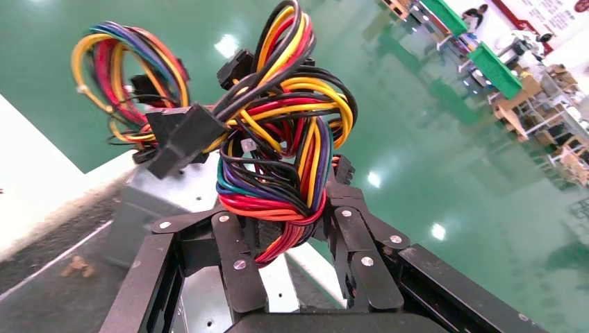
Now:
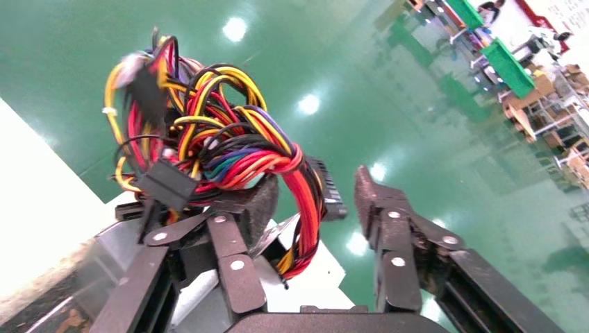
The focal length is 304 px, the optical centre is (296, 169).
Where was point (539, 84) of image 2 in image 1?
[526, 84]
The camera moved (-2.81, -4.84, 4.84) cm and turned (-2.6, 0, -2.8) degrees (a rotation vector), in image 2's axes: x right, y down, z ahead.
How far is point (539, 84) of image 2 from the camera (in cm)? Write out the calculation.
In image 1: (526, 84)
Lens distortion: small
With the camera's turn undone = (526, 84) rotated by (2.6, 0, 2.8) degrees = (533, 80)
Parallax in x = 533 − 539 = -6 px, too small to triangulate
Depth by eye ≈ 399.3 cm
